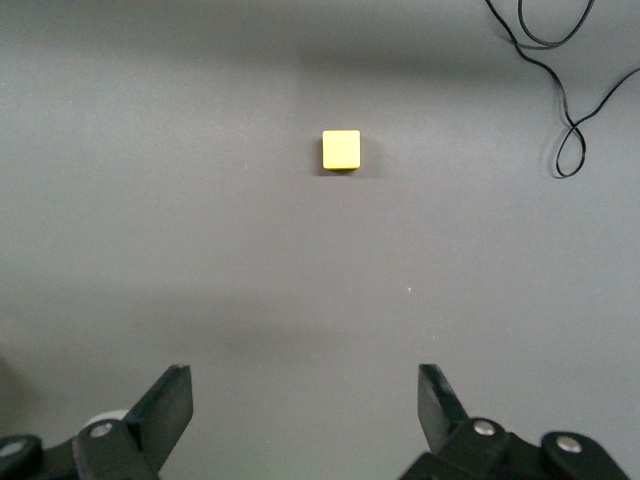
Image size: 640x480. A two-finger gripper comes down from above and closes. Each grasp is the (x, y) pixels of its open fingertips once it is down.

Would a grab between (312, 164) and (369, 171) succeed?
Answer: Yes

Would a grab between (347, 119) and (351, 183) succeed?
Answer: Yes

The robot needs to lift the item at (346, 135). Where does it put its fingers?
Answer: [[317, 152], [365, 152]]

